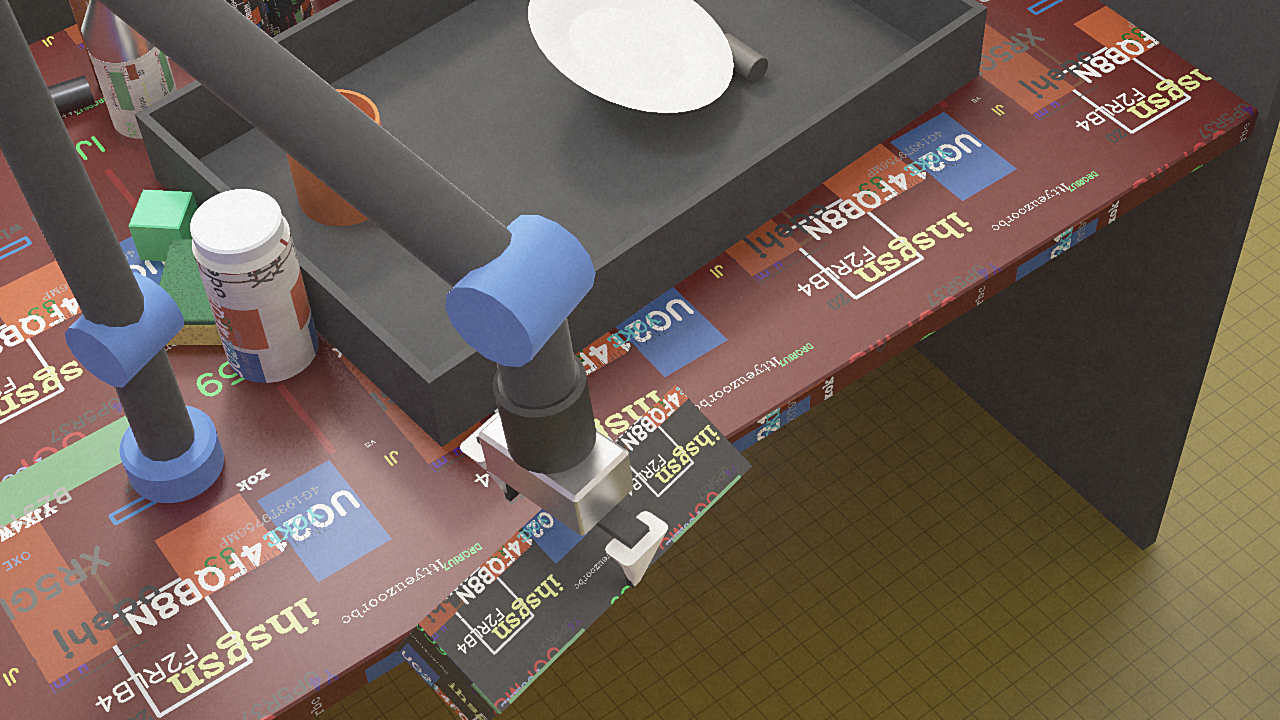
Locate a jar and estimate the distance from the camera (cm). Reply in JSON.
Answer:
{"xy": [254, 285], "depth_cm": 135.8}

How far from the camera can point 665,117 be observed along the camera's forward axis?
1621mm

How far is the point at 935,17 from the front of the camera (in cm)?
163.4

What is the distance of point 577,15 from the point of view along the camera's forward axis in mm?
1623

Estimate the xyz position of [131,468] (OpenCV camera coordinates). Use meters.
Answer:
(-0.369, 0.079, 1.356)

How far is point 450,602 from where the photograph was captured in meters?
1.076

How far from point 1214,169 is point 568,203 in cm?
59.3

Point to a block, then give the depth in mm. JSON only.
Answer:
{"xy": [161, 222], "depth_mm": 1507}

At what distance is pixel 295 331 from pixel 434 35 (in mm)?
406

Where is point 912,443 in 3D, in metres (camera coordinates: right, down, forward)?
(0.321, 0.098, 2.201)

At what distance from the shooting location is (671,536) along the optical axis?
1.129 meters

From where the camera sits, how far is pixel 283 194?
5.177ft

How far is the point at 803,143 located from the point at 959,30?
18.6 cm

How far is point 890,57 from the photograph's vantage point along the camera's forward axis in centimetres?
165.9

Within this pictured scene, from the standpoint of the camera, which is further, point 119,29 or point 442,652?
point 119,29

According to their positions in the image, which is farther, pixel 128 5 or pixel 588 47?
pixel 588 47

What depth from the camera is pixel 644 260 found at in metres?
1.444

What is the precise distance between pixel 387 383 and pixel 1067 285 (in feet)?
2.780

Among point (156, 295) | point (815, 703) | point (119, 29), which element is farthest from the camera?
point (815, 703)
